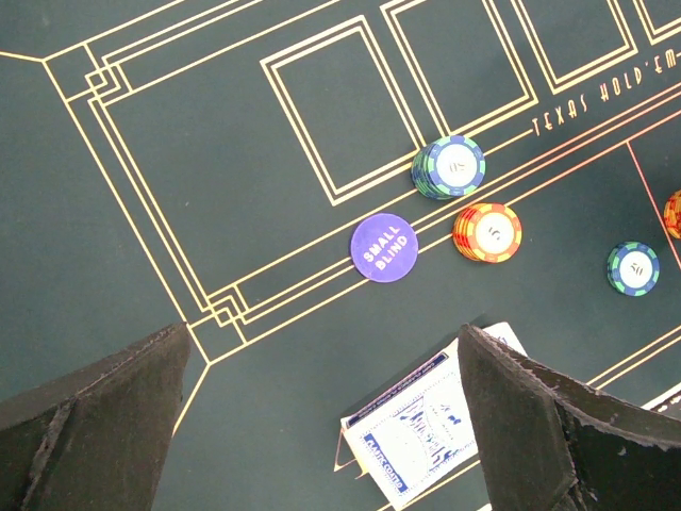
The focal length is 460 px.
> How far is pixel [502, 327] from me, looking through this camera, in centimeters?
around 31.2 cm
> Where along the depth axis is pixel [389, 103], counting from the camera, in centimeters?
around 31.6 cm
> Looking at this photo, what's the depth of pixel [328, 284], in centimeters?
around 31.3 cm
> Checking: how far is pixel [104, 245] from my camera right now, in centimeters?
around 29.4 cm
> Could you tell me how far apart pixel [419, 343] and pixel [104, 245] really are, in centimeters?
around 22.0 cm
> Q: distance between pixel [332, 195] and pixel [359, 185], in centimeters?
around 2.0 cm
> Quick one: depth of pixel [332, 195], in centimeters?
around 31.2 cm
